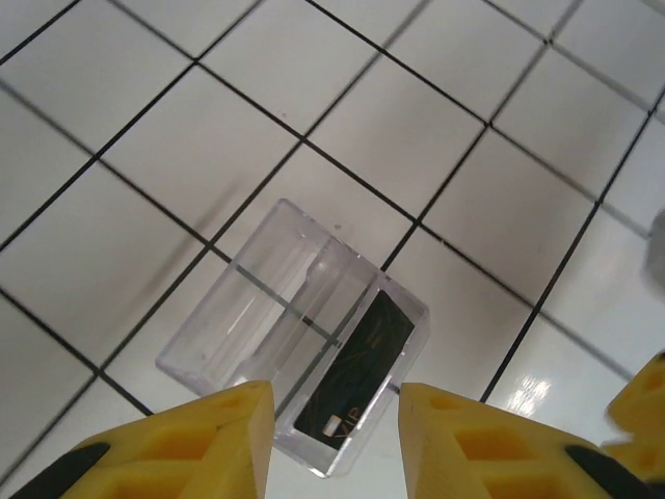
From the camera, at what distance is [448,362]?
0.866 ft

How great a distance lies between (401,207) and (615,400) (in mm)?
163

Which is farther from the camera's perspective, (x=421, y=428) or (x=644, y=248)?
(x=644, y=248)

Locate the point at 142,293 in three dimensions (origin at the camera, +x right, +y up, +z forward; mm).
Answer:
(-118, -26, 257)

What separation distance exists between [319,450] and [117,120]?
9.97 inches

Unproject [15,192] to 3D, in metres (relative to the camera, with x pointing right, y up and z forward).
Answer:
(-0.206, 0.039, 0.265)

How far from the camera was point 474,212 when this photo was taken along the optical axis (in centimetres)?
29.2

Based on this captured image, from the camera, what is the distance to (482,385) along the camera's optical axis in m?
0.263

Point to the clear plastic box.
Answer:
[261,313]

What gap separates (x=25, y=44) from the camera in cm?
29.2

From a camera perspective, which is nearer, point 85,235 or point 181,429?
point 181,429

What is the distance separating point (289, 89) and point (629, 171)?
266mm

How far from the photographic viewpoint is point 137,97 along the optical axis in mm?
289

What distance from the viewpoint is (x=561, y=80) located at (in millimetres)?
327

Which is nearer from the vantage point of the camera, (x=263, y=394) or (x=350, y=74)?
(x=263, y=394)

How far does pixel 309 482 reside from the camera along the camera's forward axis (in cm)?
24.0

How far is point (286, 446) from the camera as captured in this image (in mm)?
225

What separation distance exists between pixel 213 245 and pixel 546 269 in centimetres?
22.9
